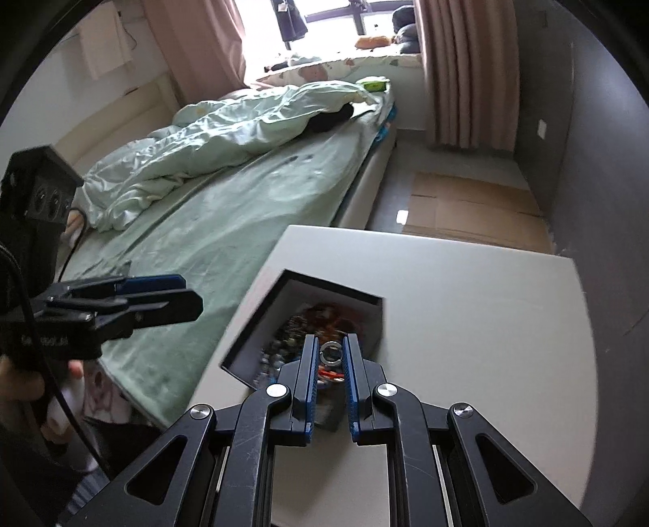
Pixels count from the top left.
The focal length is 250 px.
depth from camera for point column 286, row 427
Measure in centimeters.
6.5 centimeters

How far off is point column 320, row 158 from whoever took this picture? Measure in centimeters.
53.4 centimeters

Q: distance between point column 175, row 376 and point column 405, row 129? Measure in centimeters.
173.3 centimeters

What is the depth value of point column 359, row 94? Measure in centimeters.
62.1 centimeters

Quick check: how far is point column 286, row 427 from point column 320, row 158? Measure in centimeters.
57.0 centimeters

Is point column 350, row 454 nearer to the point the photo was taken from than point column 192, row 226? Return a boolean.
True

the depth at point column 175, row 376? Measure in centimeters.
24.8 centimeters

